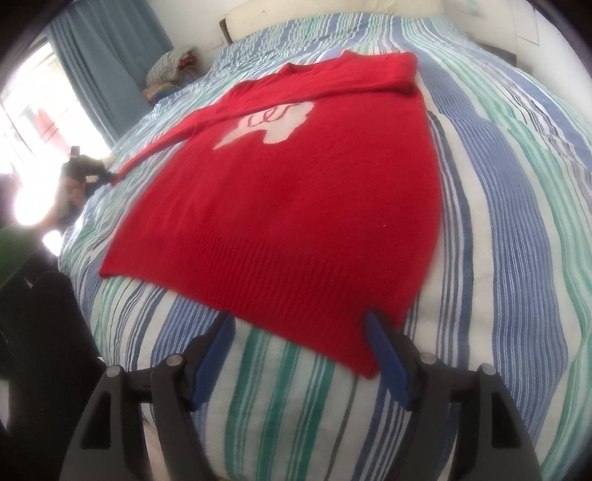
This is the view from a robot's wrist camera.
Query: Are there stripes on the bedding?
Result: Yes, it is striped.
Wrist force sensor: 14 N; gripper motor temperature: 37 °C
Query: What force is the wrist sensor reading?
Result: The wrist force sensor reads 14 N.
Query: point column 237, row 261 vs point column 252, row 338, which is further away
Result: point column 237, row 261
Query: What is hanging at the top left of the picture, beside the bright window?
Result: It is a blue-grey curtain.
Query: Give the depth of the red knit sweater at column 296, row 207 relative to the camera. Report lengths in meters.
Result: 0.148
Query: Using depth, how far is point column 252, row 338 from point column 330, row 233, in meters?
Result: 0.073
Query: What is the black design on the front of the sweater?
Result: The design is white, not black.
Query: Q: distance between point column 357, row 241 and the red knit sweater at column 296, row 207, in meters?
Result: 0.048
